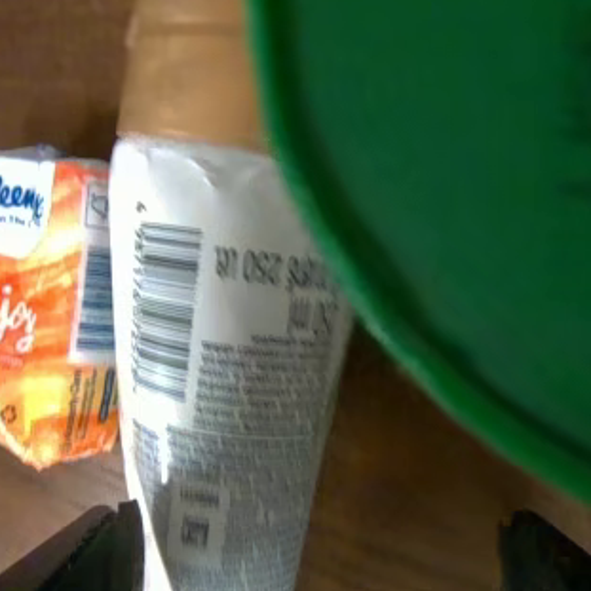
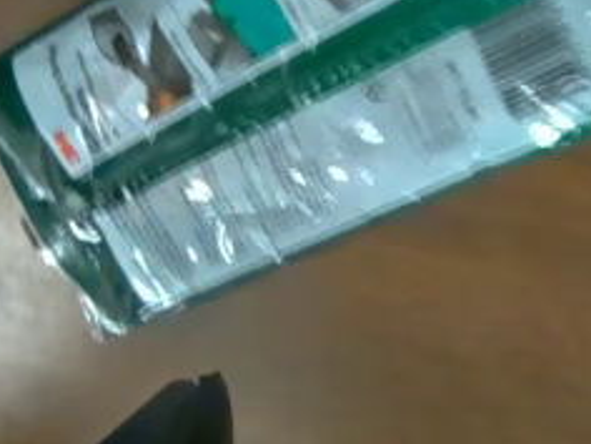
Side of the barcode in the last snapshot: right.
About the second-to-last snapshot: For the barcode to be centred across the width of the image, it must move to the right.
